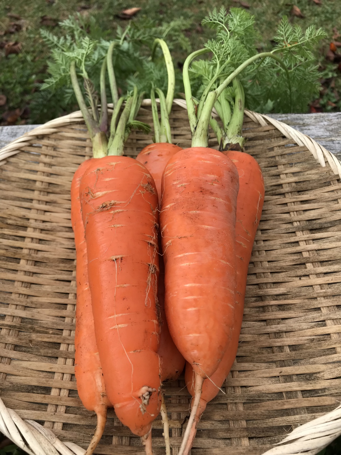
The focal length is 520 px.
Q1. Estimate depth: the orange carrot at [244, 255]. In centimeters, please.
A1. Around 35.5 cm.

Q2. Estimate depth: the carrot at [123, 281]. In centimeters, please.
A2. Around 31.2 cm.

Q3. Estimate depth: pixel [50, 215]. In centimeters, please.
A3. Around 40.8 cm.

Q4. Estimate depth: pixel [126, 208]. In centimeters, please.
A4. Around 33.3 cm.

